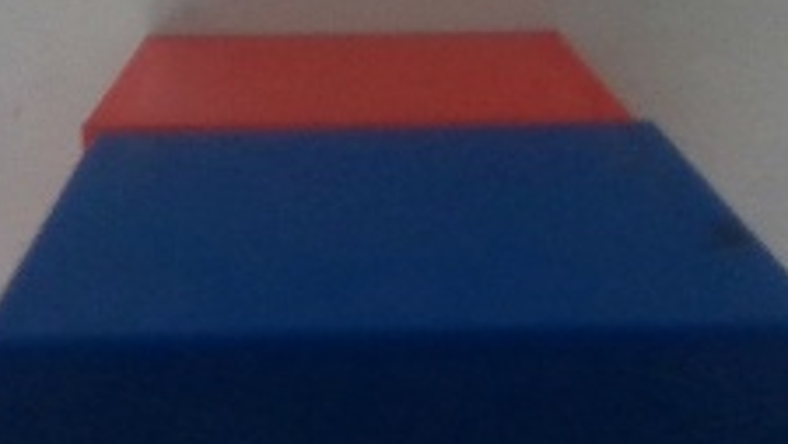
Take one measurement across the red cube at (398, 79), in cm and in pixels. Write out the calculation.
Physical size ~ 5.4 cm
Edges: (108, 91), (594, 72)
Apparent size = sqrt((594 - 108)**2 + (91 - 72)**2) = 486 px
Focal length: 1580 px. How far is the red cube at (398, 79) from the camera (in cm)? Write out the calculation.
Distance from the camera = focal length * physical size / apparent size = 1580 * 5.4 / 486 = 17.6 cm
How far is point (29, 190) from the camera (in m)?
0.192
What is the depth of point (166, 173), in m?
0.139
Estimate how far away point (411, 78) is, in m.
0.171
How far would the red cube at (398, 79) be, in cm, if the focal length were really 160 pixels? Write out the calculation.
Distance from the camera = focal length * physical size / apparent size = 160 * 5.4 / 486 = 1.8 cm
